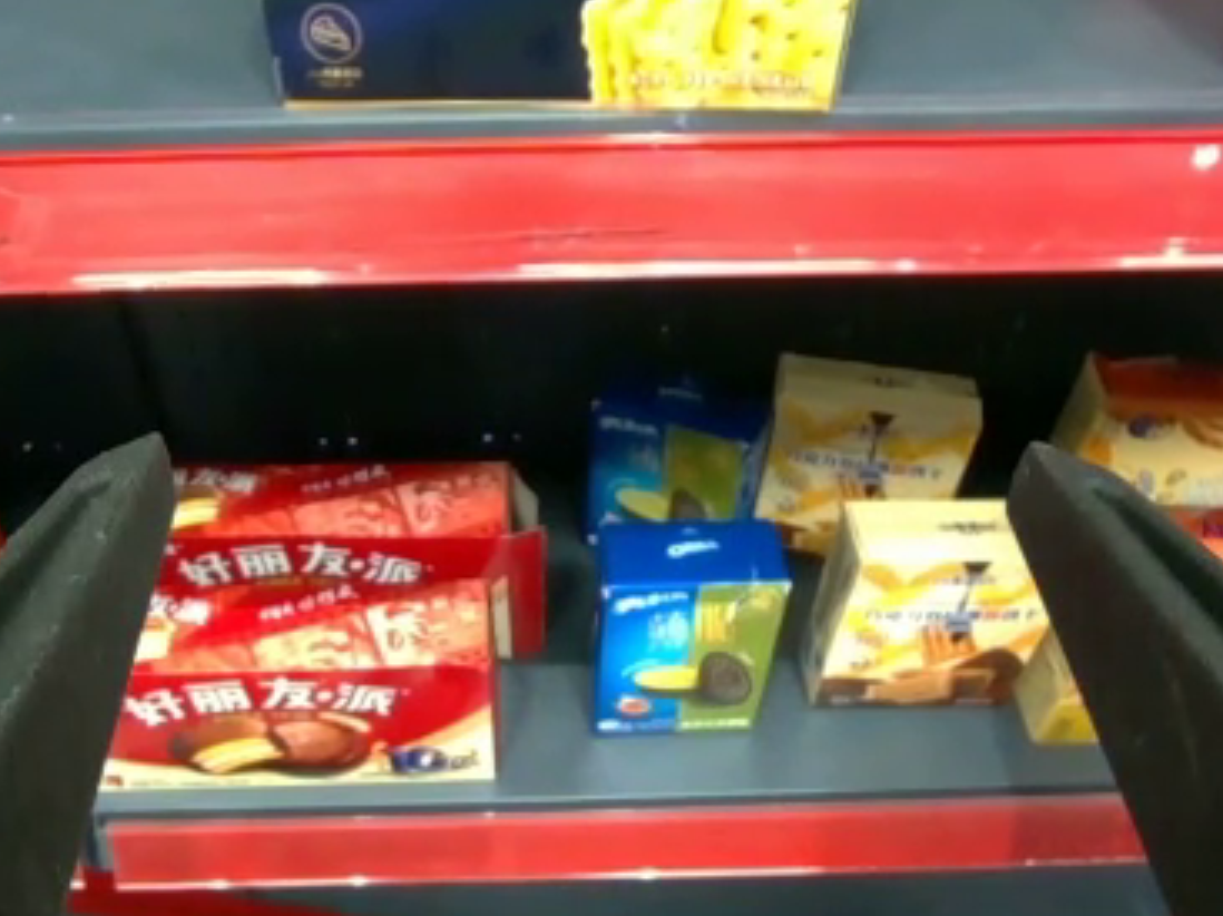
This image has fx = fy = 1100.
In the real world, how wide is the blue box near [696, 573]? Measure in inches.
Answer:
~3.8 inches
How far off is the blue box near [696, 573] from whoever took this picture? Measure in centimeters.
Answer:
~56.9 centimeters
